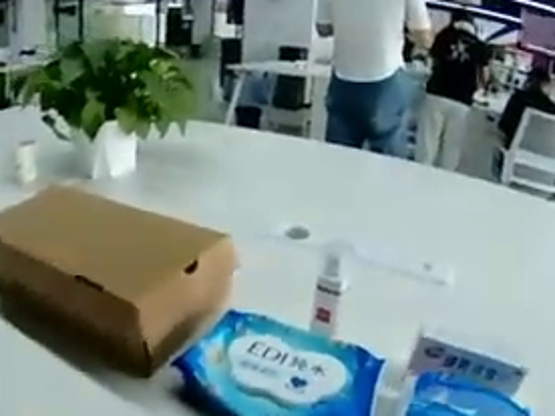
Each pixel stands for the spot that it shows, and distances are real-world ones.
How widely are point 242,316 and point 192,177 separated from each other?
513mm

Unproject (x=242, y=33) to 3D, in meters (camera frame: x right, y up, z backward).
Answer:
(-0.473, 2.525, -5.715)

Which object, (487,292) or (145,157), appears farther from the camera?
(145,157)

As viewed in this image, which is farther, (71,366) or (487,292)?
(487,292)

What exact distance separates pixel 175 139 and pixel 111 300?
0.868 metres

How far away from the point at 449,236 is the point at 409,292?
227 mm

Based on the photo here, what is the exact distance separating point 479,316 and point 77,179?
2.611 feet

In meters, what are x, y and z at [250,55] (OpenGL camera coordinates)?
(-0.362, 2.188, -5.769)

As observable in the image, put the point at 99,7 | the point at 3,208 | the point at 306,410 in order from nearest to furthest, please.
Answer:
the point at 306,410 → the point at 3,208 → the point at 99,7

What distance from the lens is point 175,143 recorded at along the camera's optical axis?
1128 mm

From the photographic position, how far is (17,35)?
16.240ft

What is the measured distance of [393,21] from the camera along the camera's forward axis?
1609 mm

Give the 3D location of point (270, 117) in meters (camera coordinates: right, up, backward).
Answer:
(-0.072, 1.025, -4.726)

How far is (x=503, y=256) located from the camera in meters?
0.662

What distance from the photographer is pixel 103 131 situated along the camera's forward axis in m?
0.792

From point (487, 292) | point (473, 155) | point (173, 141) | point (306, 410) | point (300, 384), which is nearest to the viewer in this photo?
point (306, 410)

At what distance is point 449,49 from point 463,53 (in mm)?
100

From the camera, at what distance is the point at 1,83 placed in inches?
189.37

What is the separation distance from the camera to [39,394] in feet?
1.069

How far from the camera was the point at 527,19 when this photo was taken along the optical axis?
264.4 centimetres

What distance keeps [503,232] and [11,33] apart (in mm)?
6889

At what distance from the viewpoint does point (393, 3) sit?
1.575m

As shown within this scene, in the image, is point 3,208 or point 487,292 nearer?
point 487,292
